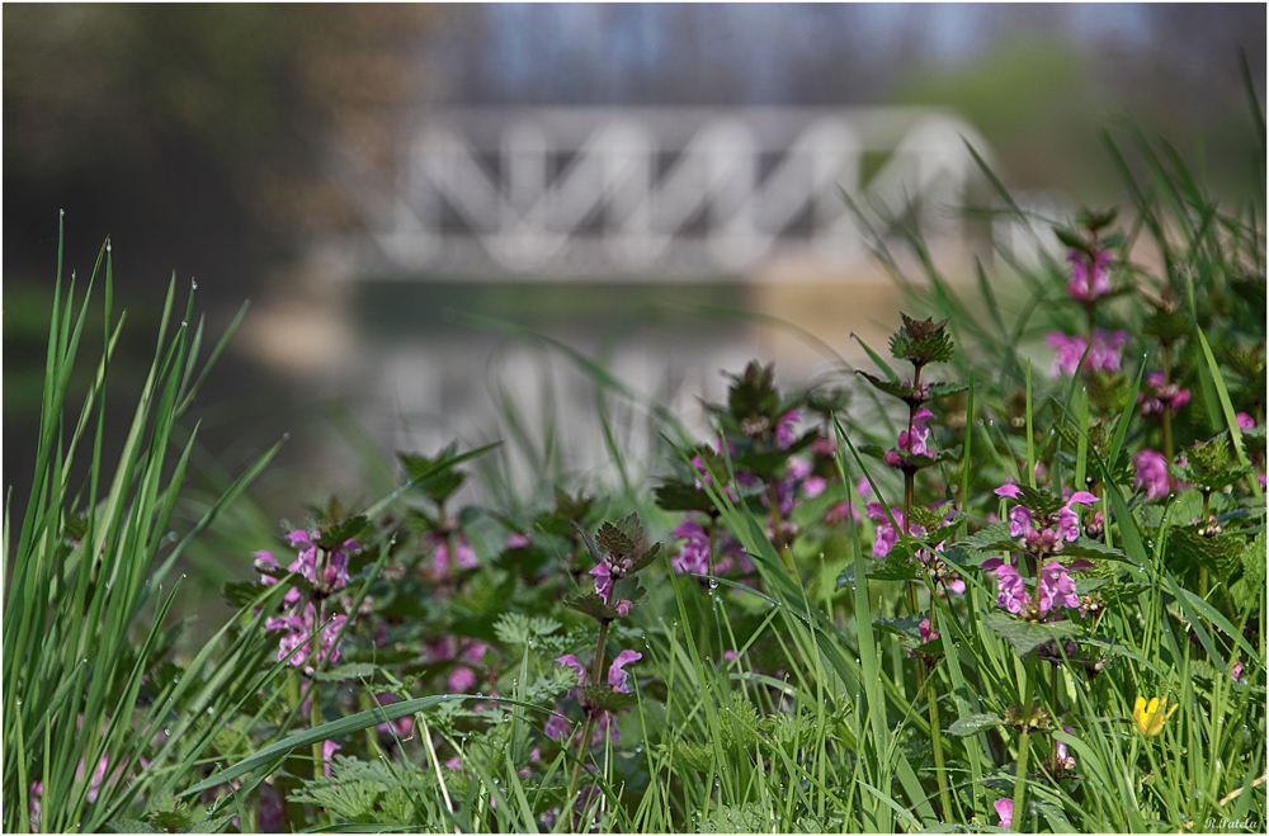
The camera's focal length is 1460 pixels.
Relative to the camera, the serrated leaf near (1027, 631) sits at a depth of 24.5 inches.
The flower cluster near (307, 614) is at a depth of 31.1 inches.
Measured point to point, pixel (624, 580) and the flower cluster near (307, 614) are 8.3 inches apart.
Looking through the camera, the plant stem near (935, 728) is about 26.3 inches away.
